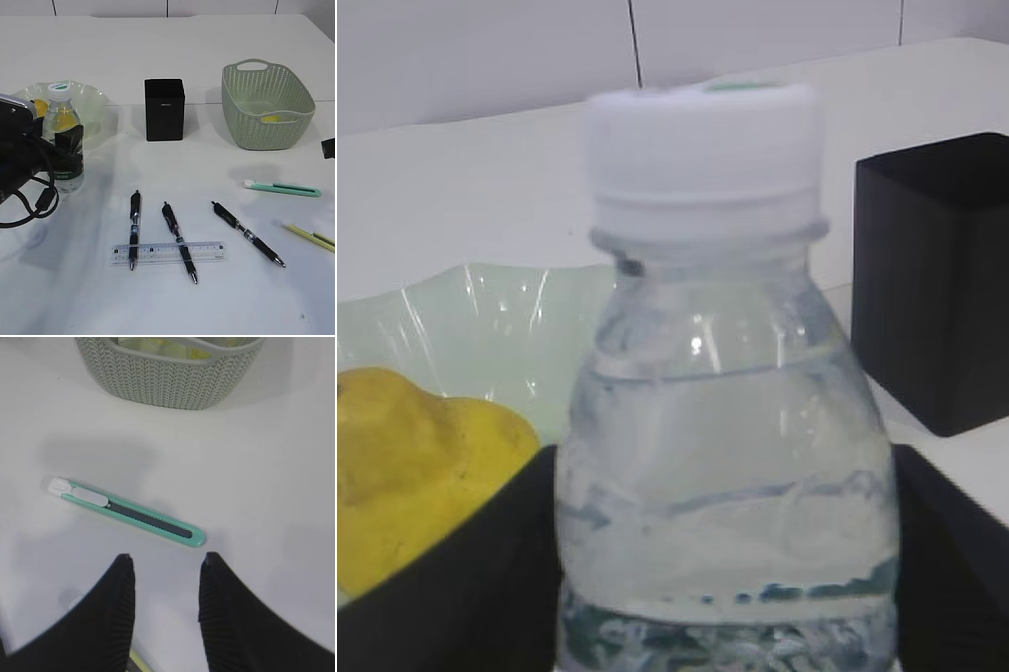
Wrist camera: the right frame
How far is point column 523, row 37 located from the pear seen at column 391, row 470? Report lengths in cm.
74.9

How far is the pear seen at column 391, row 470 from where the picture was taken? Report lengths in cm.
20.7

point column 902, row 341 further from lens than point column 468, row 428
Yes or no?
yes

